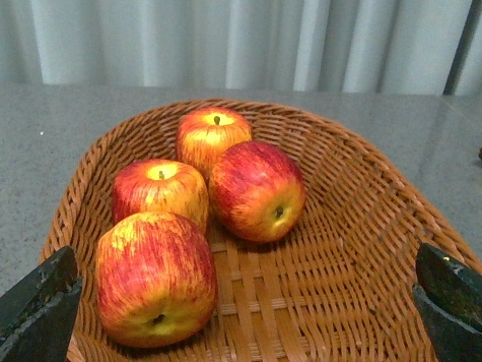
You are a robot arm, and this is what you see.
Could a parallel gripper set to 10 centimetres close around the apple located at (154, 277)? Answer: Yes
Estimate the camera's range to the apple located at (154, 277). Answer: 0.197 metres
